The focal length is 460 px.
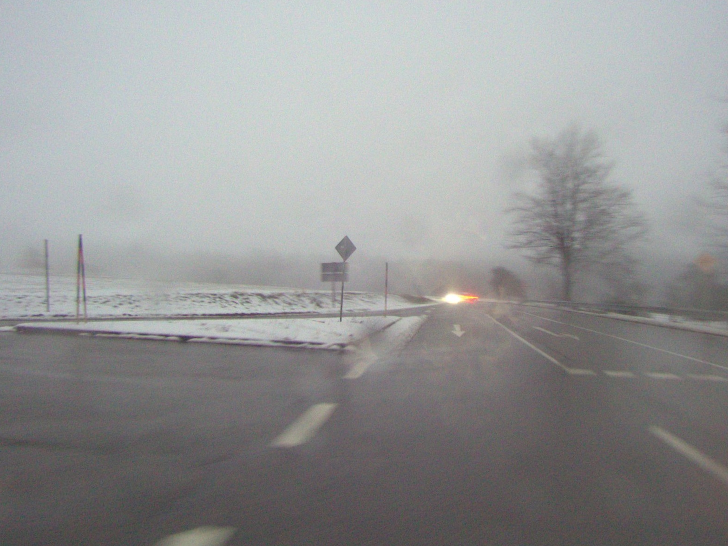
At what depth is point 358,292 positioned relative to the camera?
4389 centimetres

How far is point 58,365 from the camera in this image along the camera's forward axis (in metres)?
7.67

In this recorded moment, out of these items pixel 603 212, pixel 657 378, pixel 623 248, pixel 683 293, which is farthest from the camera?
pixel 623 248

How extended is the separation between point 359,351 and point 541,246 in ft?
111

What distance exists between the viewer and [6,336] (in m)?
10.7

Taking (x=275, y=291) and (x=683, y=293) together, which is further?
(x=275, y=291)

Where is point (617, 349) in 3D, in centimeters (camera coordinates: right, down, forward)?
(593, 172, 1065)

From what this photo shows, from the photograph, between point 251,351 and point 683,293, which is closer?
point 251,351

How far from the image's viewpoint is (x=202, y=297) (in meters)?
24.6

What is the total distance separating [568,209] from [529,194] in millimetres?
5174

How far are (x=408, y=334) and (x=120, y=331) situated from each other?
7.39 meters

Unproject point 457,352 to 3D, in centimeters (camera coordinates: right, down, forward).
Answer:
(202, 164, 982)

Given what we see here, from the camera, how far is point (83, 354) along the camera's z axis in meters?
8.66

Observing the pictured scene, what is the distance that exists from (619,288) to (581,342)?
14.6m

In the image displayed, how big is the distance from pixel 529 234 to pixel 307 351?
35.1 meters

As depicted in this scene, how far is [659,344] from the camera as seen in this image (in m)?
11.4

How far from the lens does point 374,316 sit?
1736 centimetres

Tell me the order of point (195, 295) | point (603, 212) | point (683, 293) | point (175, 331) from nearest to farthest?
1. point (175, 331)
2. point (683, 293)
3. point (195, 295)
4. point (603, 212)

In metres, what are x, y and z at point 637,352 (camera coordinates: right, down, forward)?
(5.98, 1.68, 9.98)

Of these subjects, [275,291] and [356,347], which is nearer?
[356,347]

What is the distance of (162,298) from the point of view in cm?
2301

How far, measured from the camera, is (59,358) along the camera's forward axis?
8.23 meters

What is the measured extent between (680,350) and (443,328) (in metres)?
6.66
